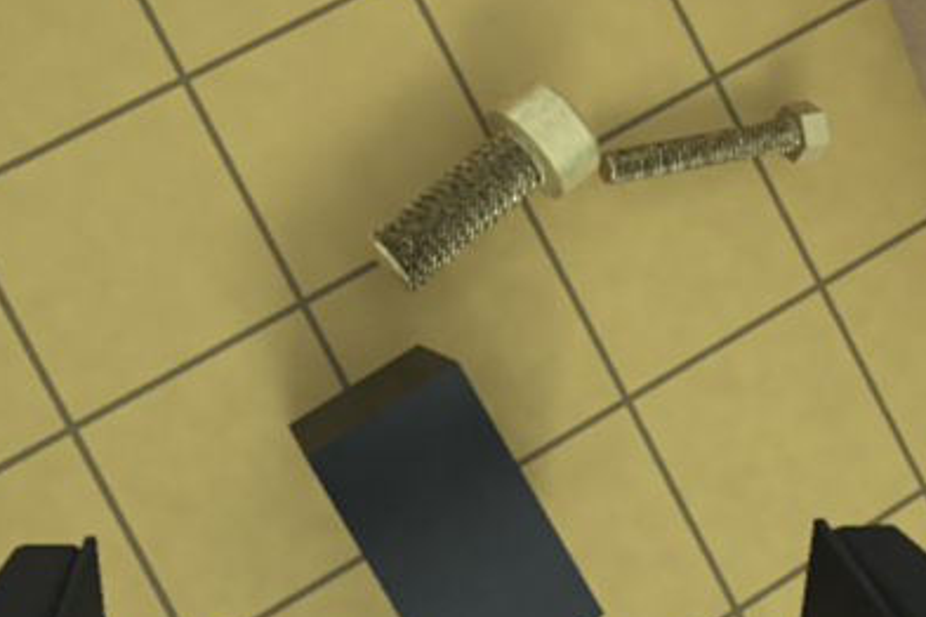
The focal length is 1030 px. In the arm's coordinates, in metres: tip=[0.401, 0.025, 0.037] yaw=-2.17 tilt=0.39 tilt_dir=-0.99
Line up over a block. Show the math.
Block: at (446, 523)
Spot straight below the gripper: (375, 487)
Error right in the image ≈ 0.010 m
Error up in the image ≈ -0.006 m
Image right, in the arm's axes = (cos(yaw), sin(yaw)) = (cos(-2.17), sin(-2.17)) = (-0.564, -0.826)
Image up, in the arm's axes = (-sin(yaw), cos(yaw)) = (0.826, -0.564)
Move = error right · image right + error up · image up = 0.010 · (-0.564, -0.826) + (-0.006) · (0.826, -0.564) = (-0.011, -0.005) m
New position = tip + move = (0.401, 0.025) + (-0.011, -0.005) = (0.390, 0.020) m
Distance to move = √((-0.011)² + (-0.005)²) = 0.012 m
Lined up before the move (within 0.02 m)? 0.012 < 0.02, so yes
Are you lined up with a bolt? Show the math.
Bolt: at (491, 182)
Spot straight below the gripper: (375, 487)
Error right in the image ≈ 0.022 m
Error up in the image ≈ 0.044 m
Image right, in the arm's axes = (cos(yaw), sin(yaw)) = (cos(-2.17), sin(-2.17)) = (-0.564, -0.826)
Image up, in the arm's axes = (-sin(yaw), cos(yaw)) = (0.826, -0.564)
Move = error right · image right + error up · image up = 0.022 · (-0.564, -0.826) + 0.044 · (0.826, -0.564) = (0.024, -0.043) m
New position = tip + move = (0.401, 0.025) + (0.024, -0.043) = (0.425, -0.018) m
Distance to move = √(0.024² + (-0.043)²) = 0.049 m
Lined up (within 0.02 m)? 0.049 ≥ 0.02, so no
